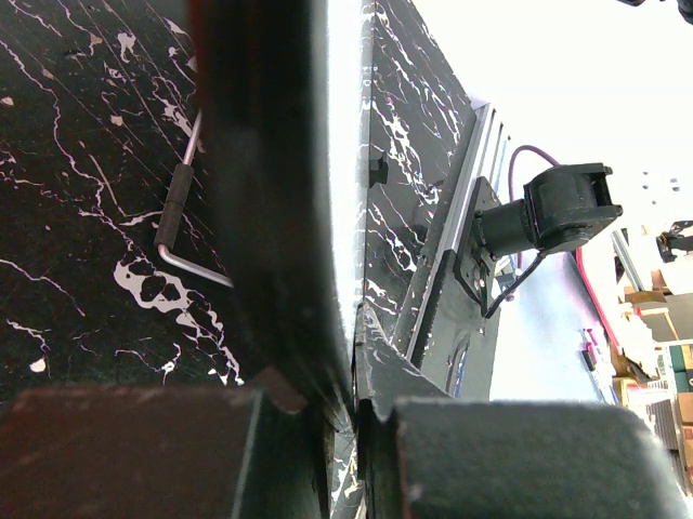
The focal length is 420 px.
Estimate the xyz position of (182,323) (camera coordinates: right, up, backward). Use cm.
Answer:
(-9.2, -3.4, -23.5)

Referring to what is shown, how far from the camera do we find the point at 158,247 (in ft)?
0.767

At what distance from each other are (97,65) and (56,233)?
10.4 centimetres

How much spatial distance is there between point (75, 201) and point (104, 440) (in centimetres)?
21.9

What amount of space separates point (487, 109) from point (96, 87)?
0.643 meters

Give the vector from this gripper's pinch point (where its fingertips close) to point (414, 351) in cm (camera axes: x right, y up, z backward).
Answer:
(6.5, -6.5, -25.1)

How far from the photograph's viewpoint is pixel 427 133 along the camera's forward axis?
0.523m

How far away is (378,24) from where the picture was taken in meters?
0.500

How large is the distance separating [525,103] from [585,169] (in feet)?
1.059

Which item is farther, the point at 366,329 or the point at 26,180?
the point at 26,180

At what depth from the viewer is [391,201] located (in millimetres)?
422

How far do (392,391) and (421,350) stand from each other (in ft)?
1.072

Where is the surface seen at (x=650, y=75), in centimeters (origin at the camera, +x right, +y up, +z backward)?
(45.6, 28.5, -62.9)

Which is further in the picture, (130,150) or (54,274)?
(130,150)

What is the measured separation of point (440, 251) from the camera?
0.484 meters

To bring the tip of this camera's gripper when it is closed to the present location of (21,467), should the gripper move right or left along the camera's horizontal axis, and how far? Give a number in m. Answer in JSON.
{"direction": "left", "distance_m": 0.022}

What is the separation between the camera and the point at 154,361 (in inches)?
8.60

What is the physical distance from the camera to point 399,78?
50.2cm

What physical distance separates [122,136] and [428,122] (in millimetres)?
387

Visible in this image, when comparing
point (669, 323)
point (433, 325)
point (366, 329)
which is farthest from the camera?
point (669, 323)

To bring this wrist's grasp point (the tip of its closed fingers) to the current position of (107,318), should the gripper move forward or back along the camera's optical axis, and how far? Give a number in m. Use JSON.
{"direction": "forward", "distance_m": 0.059}

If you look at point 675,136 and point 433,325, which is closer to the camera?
point 433,325

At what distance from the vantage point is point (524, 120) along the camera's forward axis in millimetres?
740

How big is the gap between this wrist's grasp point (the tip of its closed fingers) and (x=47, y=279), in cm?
14.5

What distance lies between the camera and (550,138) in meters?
0.752

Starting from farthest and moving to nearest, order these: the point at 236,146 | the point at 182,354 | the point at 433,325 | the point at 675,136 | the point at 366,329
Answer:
the point at 675,136 → the point at 433,325 → the point at 182,354 → the point at 366,329 → the point at 236,146

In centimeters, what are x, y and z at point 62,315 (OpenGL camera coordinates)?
(-13.3, -2.4, -19.4)
